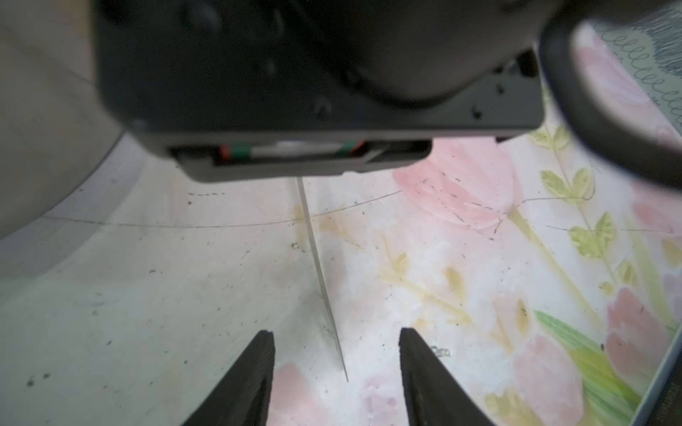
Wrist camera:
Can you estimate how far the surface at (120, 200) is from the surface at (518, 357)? 27.8 centimetres
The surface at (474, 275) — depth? 17.5 centimetres
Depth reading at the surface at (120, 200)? 14.2 centimetres
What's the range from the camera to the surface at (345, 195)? 16.9 centimetres
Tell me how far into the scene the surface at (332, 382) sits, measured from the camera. 14.3 centimetres
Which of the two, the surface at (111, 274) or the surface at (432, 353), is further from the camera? the surface at (111, 274)
